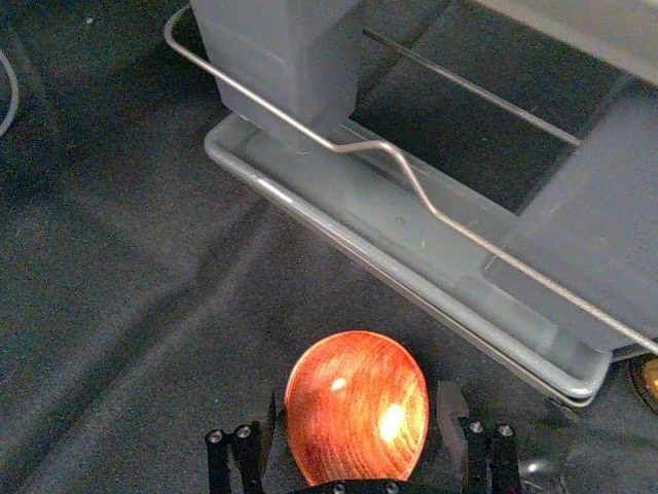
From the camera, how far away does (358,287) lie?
0.212 meters

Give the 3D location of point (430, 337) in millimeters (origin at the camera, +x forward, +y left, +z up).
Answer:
(201, -51, -44)

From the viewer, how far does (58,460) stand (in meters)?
0.179

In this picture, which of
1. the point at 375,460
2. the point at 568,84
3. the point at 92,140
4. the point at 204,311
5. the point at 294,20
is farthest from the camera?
the point at 568,84

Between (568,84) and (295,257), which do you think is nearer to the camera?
(295,257)

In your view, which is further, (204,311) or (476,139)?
(476,139)

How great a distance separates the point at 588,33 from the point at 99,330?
0.222 meters

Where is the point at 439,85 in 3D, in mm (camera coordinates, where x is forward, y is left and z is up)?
(280, -77, 112)

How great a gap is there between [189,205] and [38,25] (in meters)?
0.198

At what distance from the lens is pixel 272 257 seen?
0.720 feet

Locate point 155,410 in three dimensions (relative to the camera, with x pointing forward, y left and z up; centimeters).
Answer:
(18.7, 8.0, -7.6)

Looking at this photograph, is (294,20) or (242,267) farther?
(242,267)

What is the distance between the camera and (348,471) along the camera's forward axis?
16.1cm

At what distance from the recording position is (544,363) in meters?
0.178

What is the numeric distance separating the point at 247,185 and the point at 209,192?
2.2cm

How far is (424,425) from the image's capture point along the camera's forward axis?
16.2cm

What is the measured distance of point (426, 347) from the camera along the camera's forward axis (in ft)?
0.654

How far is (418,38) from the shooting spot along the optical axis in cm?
29.9

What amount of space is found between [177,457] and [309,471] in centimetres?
6.3

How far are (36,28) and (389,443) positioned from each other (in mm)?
356

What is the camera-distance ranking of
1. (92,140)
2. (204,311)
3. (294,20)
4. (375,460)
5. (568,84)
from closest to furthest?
1. (294,20)
2. (375,460)
3. (204,311)
4. (92,140)
5. (568,84)

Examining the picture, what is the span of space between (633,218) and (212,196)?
0.198 metres

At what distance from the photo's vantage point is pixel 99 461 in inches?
7.02
